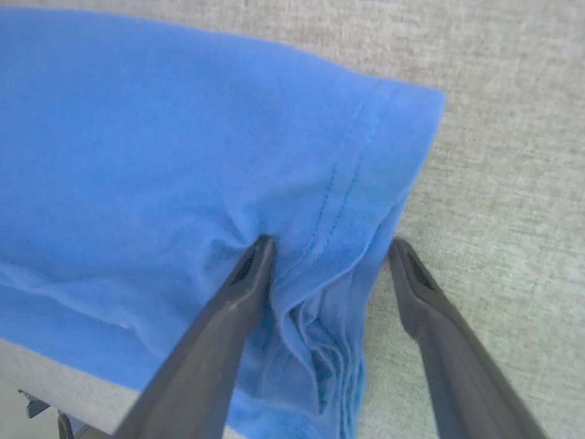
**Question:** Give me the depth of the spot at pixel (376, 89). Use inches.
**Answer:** 3.2 in

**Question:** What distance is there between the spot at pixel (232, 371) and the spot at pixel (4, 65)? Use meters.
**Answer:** 0.146 m

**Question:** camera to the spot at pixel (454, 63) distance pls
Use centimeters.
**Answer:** 7.8 cm

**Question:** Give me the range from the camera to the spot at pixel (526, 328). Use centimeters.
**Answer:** 8.2 cm

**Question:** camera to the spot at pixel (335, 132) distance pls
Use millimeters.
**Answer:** 88 mm

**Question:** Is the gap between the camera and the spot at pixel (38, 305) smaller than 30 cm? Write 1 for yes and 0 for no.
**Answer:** 1

